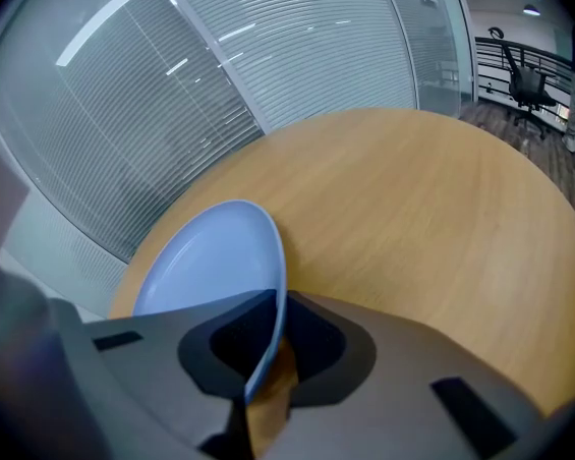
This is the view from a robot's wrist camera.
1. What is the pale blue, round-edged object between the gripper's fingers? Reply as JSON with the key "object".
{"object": "plate"}
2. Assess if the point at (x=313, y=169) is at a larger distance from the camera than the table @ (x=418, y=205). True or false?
true
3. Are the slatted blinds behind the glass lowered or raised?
Lowered
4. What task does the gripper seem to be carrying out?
Gripping a plate at the table
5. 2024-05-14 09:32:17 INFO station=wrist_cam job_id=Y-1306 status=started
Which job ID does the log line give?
The job ID in the log line is Y-1306.
